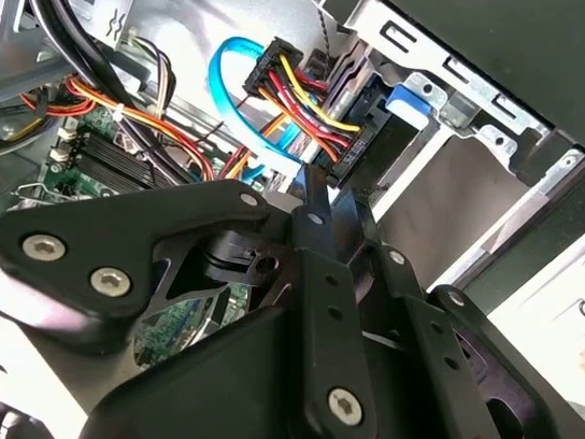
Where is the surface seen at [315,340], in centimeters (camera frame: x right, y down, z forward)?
(0.4, 2.1, 7.2)

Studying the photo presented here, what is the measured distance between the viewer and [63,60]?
274 mm

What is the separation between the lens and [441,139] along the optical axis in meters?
0.169

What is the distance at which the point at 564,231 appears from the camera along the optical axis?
16.3 cm

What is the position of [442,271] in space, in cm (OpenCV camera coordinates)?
(6.8, 2.4, 19.1)

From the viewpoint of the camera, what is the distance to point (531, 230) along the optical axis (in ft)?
0.539

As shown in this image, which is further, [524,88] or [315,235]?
[524,88]

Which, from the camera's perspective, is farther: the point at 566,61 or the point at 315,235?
the point at 566,61

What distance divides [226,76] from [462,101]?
0.199 metres

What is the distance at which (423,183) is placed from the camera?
1.015ft

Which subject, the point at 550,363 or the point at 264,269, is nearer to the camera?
the point at 264,269

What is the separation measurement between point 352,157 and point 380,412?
12.1cm

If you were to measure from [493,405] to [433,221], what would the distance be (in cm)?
17.9

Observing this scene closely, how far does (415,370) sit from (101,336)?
0.057 meters

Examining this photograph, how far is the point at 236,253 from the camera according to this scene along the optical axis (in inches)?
4.30

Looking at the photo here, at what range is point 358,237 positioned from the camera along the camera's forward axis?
5.08 inches

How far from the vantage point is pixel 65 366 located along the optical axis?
64 millimetres

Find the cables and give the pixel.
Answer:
(294, 104)
